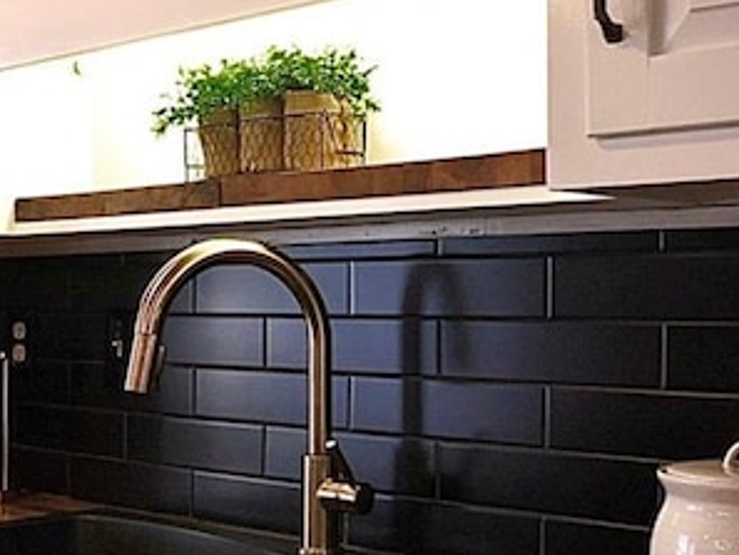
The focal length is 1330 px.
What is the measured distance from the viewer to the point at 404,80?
5.90ft

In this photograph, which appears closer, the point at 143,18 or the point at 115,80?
the point at 143,18

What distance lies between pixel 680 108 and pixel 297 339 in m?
0.88

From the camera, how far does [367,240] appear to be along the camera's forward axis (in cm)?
182

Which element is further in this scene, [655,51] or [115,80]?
[115,80]

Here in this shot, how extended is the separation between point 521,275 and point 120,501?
870mm

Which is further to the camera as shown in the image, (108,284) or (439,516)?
(108,284)

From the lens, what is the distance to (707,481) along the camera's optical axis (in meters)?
1.29

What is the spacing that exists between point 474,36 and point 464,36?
0.05 ft

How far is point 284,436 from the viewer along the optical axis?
6.31ft

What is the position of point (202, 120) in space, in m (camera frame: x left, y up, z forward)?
(0.22, 0.21, 1.78)

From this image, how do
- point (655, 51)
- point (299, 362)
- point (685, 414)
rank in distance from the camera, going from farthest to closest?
point (299, 362) → point (685, 414) → point (655, 51)

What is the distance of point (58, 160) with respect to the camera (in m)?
2.12

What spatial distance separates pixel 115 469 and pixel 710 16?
1371 millimetres

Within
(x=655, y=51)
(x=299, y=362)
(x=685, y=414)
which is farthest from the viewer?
(x=299, y=362)

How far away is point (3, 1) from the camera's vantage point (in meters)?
1.78

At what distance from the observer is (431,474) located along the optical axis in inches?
68.8

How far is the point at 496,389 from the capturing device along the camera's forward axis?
168 centimetres

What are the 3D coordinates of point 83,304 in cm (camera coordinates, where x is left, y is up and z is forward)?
(49, -5, 223)

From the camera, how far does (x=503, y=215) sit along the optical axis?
164 cm

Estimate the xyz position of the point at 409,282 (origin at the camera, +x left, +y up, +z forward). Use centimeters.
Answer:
(-5, -1, 177)

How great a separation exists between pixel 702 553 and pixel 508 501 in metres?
0.41

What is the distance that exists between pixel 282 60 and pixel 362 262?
0.96 feet
